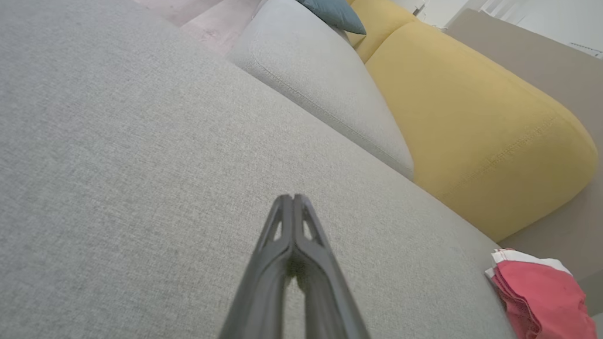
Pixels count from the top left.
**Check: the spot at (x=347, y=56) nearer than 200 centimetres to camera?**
yes

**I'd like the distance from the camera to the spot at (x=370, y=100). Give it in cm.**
That's 87.6 centimetres.

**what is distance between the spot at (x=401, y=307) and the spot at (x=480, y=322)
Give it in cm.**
It's about 14.4 centimetres.

